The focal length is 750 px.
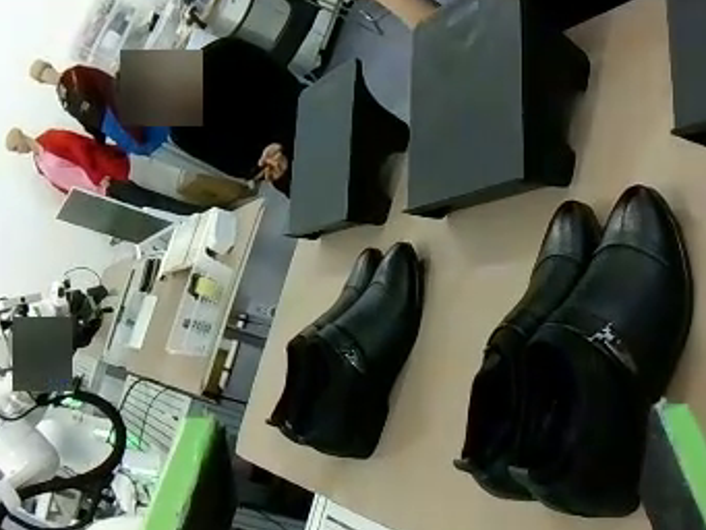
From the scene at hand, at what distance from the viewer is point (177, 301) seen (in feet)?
8.206

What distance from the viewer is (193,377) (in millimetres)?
2101

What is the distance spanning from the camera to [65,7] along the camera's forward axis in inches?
204.74

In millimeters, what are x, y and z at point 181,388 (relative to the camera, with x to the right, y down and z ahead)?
(-512, 366, 2172)

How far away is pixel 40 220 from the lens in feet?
16.050

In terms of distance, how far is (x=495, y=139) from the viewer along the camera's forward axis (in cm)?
74.2

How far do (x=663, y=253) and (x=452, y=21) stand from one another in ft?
1.391

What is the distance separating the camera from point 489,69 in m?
0.766

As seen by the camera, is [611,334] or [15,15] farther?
[15,15]

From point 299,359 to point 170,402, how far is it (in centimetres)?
148.9

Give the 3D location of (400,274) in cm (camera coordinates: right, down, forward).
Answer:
(5.7, 1.1, 90.1)

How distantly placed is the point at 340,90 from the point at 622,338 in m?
0.690

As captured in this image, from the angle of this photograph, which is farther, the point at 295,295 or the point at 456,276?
the point at 295,295

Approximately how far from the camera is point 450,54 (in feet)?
2.758

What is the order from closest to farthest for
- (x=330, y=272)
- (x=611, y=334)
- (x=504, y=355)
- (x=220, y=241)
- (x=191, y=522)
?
1. (x=191, y=522)
2. (x=611, y=334)
3. (x=504, y=355)
4. (x=330, y=272)
5. (x=220, y=241)

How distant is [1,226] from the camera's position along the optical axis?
473.1 centimetres

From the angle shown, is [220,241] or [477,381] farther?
[220,241]

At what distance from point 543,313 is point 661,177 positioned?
0.168 meters

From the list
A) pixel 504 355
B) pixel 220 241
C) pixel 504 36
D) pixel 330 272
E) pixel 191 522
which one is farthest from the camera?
pixel 220 241

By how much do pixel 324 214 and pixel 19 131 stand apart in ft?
14.751

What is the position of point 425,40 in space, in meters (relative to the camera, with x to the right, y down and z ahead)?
(0.087, -0.276, 0.889)

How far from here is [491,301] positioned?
30.63 inches

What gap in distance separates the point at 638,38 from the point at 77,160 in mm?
4688
